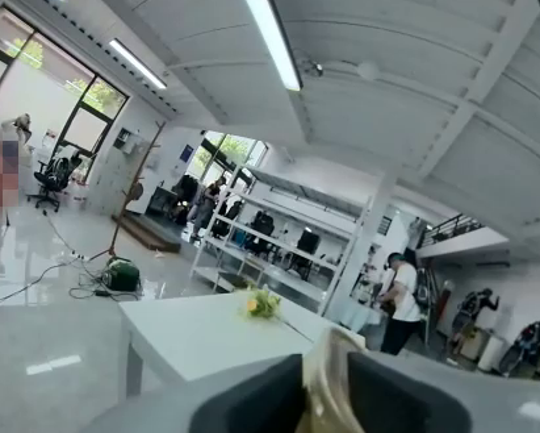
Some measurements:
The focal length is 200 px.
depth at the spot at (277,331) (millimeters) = 599
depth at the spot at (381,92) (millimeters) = 1802
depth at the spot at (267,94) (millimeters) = 2884
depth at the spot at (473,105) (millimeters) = 1002
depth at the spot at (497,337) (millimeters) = 1768
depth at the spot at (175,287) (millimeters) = 2437
